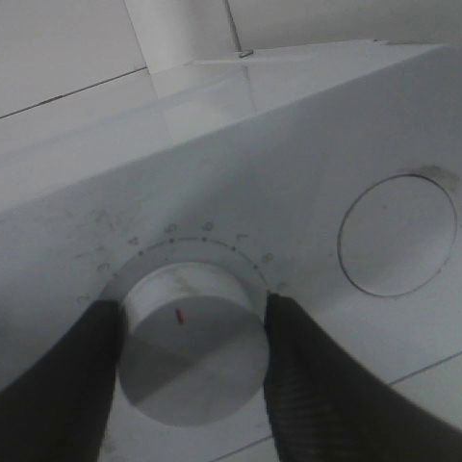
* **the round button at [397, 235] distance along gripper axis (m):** 0.021
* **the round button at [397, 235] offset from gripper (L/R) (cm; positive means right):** 5.8
